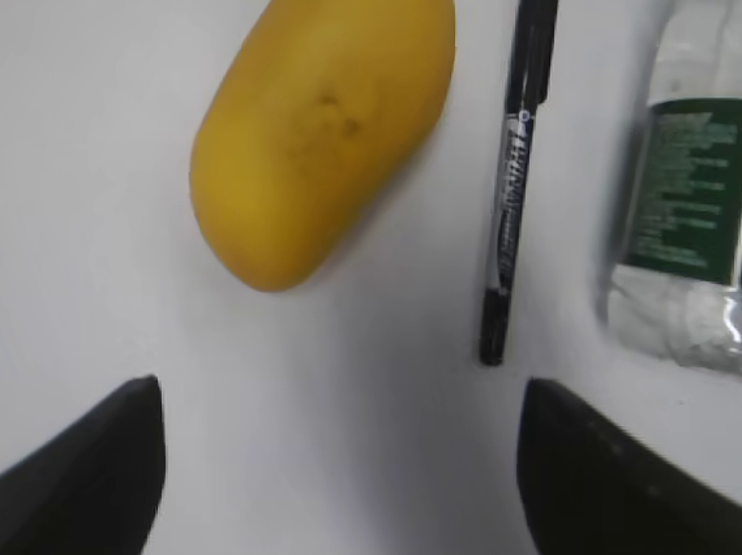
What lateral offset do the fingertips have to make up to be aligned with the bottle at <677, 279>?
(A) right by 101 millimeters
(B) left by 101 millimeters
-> A
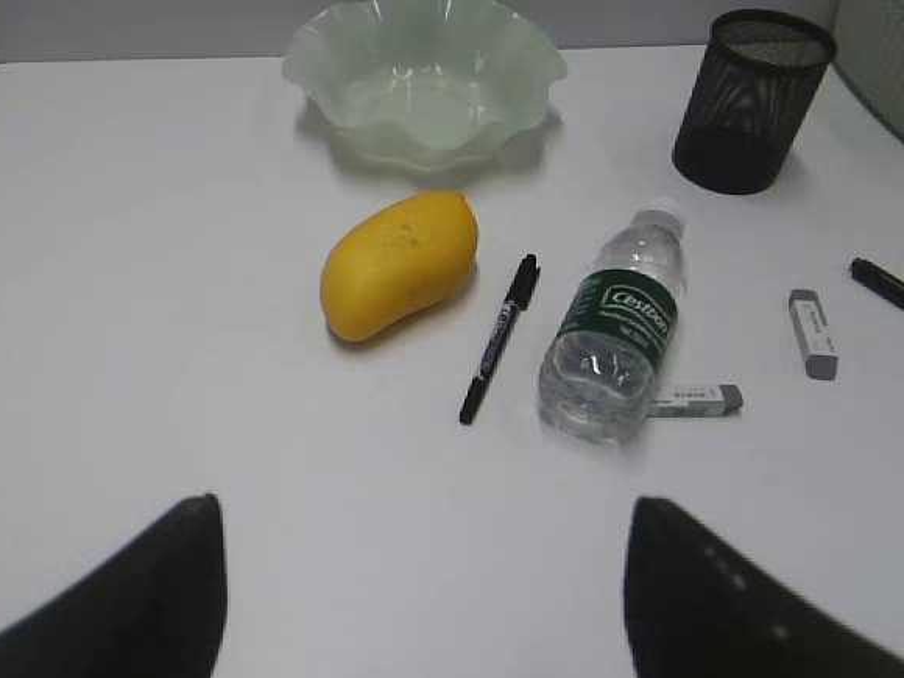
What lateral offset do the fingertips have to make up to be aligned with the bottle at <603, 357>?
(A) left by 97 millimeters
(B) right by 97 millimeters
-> B
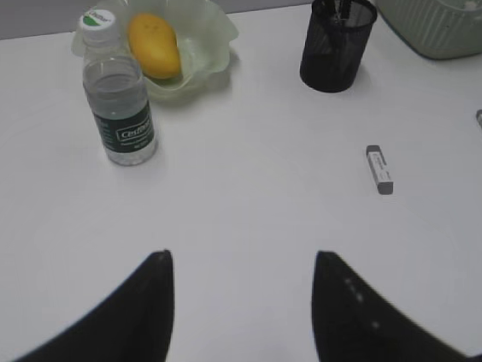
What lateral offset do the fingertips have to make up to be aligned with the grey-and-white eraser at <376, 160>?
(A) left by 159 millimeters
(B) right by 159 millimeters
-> B
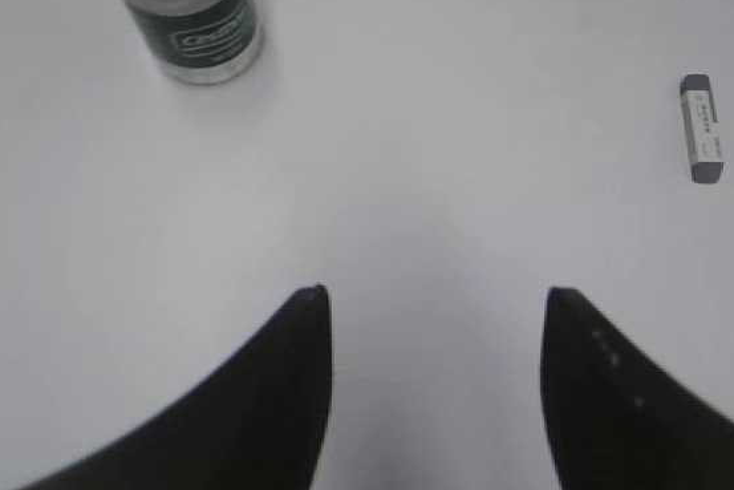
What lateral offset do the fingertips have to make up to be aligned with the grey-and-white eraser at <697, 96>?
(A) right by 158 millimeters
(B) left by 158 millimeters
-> A
